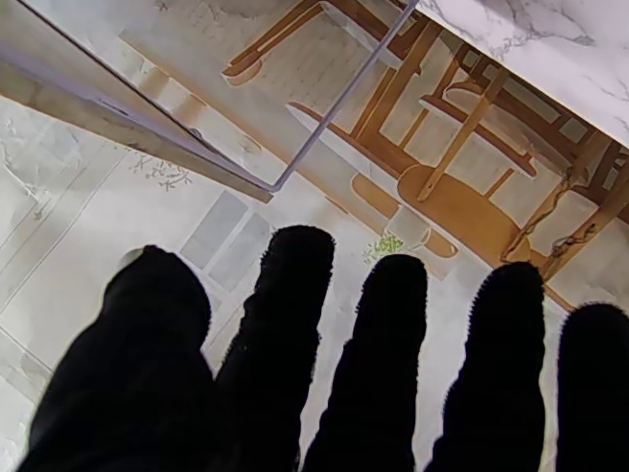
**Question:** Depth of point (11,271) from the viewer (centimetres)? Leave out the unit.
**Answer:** 63.8

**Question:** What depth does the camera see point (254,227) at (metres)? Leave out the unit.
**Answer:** 0.627

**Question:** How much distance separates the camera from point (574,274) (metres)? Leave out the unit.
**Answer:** 0.580

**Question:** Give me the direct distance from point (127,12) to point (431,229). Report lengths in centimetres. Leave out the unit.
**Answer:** 46.2

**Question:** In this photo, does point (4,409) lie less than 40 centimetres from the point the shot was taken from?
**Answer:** no

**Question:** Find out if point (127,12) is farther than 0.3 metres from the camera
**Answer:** yes

